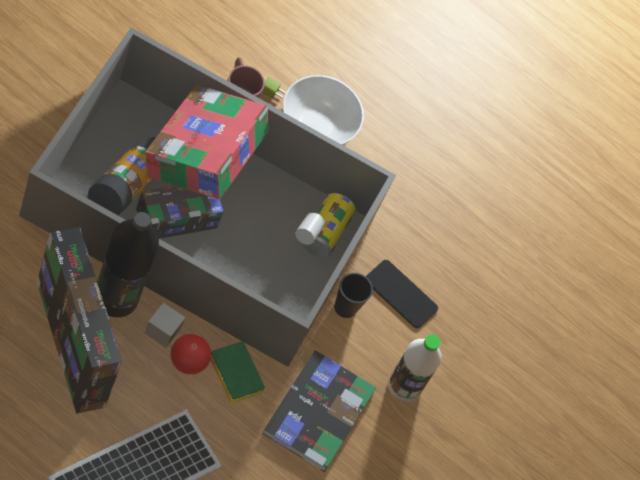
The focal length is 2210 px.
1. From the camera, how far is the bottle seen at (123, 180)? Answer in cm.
The depth is 421 centimeters.
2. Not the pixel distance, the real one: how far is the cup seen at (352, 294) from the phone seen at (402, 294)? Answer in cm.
Roughly 11 centimeters in a straight line.
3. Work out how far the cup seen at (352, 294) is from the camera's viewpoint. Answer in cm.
It's about 436 centimeters away.
